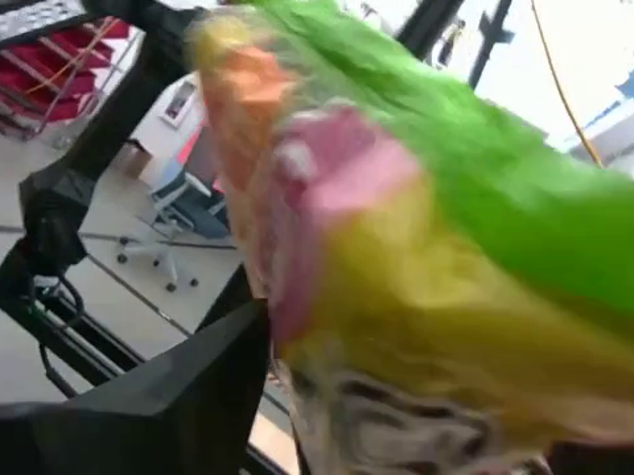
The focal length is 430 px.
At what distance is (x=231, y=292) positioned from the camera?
0.478 m

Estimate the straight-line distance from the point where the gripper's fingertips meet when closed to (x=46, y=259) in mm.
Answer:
547

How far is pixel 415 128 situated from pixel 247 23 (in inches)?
2.02

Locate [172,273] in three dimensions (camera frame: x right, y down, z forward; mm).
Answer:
(-1168, 296, 3586)

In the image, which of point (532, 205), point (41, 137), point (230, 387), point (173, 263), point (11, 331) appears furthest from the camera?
point (41, 137)

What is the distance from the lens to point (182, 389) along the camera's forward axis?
0.062 m

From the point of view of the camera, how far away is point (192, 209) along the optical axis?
12.210ft

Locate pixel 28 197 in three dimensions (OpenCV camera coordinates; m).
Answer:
(-0.330, -0.046, 0.516)

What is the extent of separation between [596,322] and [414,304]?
0.078ft

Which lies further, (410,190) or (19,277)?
(19,277)

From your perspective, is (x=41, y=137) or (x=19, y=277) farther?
(x=41, y=137)

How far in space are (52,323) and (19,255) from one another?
0.089 m

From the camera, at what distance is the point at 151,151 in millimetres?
5198

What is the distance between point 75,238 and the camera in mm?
543

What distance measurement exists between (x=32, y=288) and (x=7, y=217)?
8.617 ft

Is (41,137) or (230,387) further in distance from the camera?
(41,137)

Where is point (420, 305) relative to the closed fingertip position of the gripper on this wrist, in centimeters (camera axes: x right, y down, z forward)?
(-0.4, -0.9, -4.9)

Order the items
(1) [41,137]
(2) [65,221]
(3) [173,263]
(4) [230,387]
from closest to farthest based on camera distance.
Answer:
1. (4) [230,387]
2. (2) [65,221]
3. (3) [173,263]
4. (1) [41,137]

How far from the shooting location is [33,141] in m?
4.374

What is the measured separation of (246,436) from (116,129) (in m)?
0.545

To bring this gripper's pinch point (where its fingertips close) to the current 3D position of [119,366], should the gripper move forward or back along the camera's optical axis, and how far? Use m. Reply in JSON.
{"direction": "forward", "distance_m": 0.430}

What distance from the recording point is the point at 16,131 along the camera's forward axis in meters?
4.241

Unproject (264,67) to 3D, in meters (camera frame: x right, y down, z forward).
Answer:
(-0.011, -0.035, 0.090)

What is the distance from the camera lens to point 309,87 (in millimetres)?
85

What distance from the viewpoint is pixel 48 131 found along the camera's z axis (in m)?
4.474

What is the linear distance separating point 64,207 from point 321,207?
54.2 centimetres

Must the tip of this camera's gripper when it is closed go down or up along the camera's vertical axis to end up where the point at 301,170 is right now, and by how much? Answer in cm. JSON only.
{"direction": "up", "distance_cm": 3.0}
